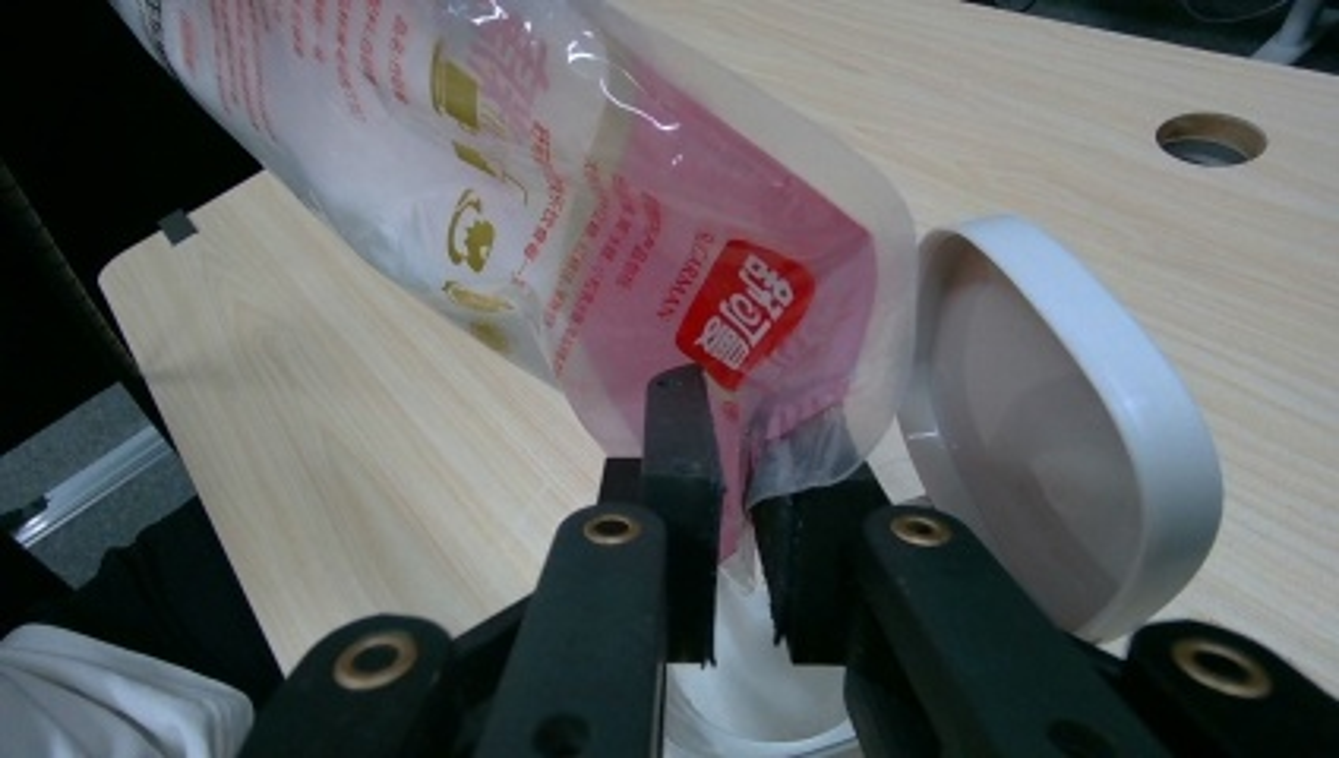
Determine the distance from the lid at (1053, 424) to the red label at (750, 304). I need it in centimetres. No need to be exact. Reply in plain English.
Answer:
I get 6 cm.
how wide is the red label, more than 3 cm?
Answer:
Nope
